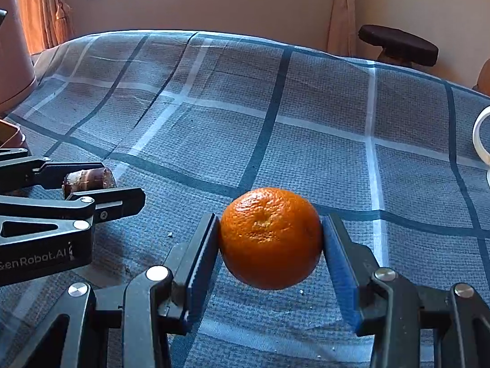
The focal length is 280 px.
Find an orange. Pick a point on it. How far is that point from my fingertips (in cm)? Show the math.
Where the fingertips would meet: pixel (271, 224), depth ≈ 12.9 cm
Orange: pixel (271, 237), depth ≈ 10.3 cm
Ahead = object depth - fingertip depth = 10.3 - 12.9 = -2.6 cm
Right of the fingertips ≈ 0.0 cm
Down from the fingertips ≈ -0.2 cm
Total distance = √(ahead² + right² + down²) = √((-2.6)² + 0.0² + (-0.2)²) = 2.6 cm
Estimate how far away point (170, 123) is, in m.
0.262
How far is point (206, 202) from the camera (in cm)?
19.8
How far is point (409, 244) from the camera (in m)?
0.172
